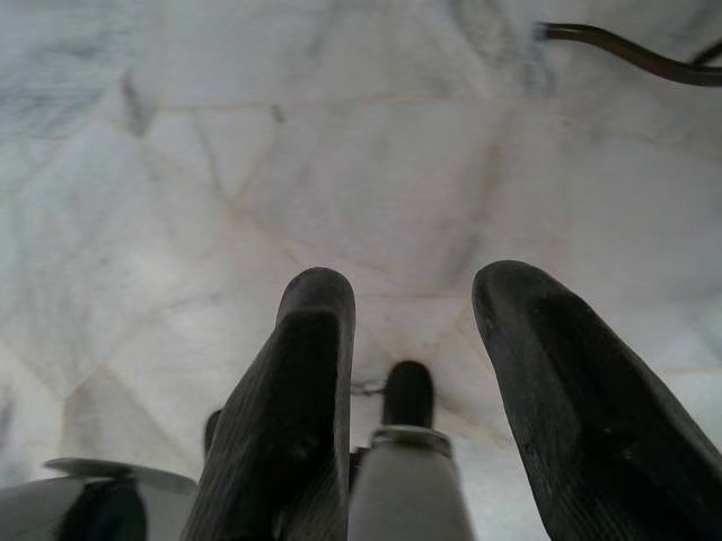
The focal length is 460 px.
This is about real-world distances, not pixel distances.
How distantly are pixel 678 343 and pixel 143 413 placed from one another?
0.777m

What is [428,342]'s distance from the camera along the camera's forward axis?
656mm

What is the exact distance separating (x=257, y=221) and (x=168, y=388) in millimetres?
283

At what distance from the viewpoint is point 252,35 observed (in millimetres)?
791

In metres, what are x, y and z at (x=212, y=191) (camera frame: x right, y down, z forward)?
(-0.236, -0.120, 0.719)

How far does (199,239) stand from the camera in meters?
0.708

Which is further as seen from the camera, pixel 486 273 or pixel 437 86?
pixel 437 86

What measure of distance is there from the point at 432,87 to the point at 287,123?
0.769 feet

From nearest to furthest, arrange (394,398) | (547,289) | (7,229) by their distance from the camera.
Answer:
(547,289) < (394,398) < (7,229)

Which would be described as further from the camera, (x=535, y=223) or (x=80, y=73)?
(x=80, y=73)

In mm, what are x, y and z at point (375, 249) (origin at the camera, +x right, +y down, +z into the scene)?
(19, -26, 681)

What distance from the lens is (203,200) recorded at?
2.355ft

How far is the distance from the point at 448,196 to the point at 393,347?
0.777ft

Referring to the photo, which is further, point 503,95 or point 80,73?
point 80,73

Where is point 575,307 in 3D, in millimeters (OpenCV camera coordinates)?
(34, 6, 74)

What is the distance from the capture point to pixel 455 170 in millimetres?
683

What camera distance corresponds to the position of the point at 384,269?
0.675 meters

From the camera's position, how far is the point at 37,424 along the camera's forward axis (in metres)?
0.690

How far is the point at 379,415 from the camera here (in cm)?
64.5

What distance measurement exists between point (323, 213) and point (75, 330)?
424 millimetres

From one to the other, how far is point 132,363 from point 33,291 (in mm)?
203

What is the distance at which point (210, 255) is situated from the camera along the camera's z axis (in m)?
0.703

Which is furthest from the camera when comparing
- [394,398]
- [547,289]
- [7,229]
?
[7,229]
